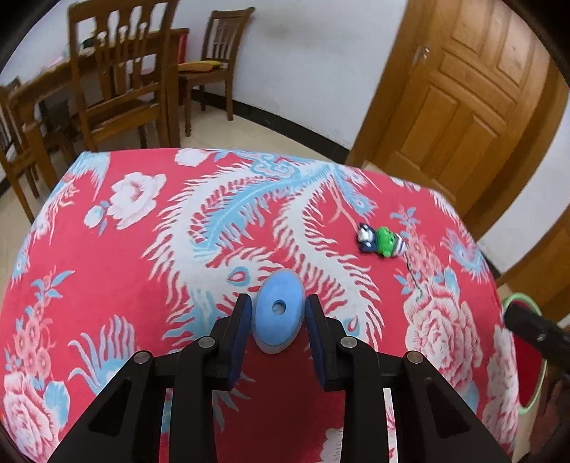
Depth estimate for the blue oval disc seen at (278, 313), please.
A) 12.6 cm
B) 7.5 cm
A)
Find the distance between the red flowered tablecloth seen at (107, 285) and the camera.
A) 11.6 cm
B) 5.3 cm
A)
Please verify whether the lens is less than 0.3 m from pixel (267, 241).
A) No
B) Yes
B)
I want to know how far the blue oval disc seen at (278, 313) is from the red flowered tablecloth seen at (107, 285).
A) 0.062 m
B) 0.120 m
B)
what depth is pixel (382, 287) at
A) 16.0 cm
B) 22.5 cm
A)
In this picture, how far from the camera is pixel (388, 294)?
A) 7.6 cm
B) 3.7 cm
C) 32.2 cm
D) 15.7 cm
D)
